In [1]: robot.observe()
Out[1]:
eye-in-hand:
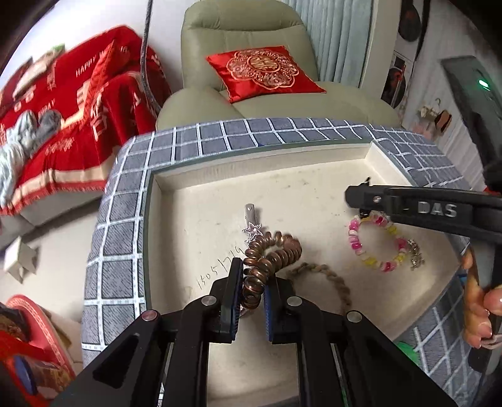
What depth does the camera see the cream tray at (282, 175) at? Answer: Roughly 21.7 centimeters.
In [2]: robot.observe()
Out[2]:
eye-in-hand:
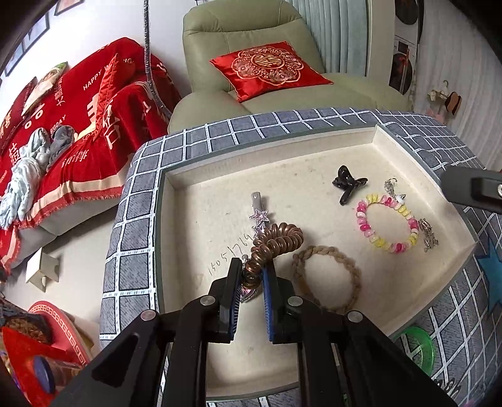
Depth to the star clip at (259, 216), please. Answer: Roughly 16.8 centimeters.
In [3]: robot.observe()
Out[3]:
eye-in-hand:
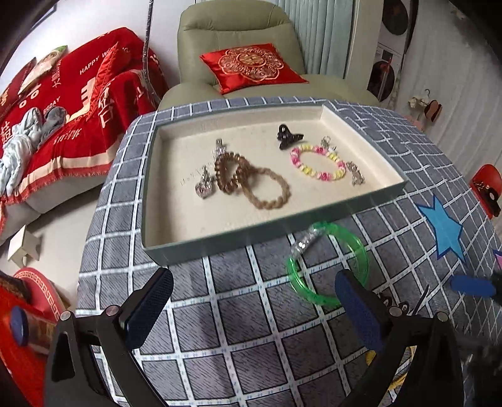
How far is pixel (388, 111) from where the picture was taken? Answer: Roughly 42.9 centimeters.
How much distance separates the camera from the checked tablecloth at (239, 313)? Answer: Roughly 13.5 centimeters.
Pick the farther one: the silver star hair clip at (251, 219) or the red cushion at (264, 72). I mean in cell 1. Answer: The red cushion.
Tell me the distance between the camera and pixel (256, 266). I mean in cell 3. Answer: Roughly 15.9 centimeters.
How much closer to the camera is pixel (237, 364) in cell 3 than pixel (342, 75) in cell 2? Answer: 61.1 centimeters.
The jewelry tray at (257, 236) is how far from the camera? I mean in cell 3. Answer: Roughly 15.8 centimeters.
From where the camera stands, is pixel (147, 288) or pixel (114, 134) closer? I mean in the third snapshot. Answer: Pixel (147, 288).
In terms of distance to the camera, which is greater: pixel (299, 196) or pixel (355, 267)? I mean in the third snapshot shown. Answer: Pixel (299, 196).
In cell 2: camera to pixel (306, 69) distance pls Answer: Roughly 65.2 centimeters.
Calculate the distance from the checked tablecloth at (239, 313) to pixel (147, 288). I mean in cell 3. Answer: Roughly 7.8 centimeters.
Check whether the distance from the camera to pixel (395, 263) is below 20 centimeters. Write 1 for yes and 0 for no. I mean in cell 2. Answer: 1
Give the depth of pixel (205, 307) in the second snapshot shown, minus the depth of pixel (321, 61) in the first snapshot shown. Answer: -81.0 centimeters.
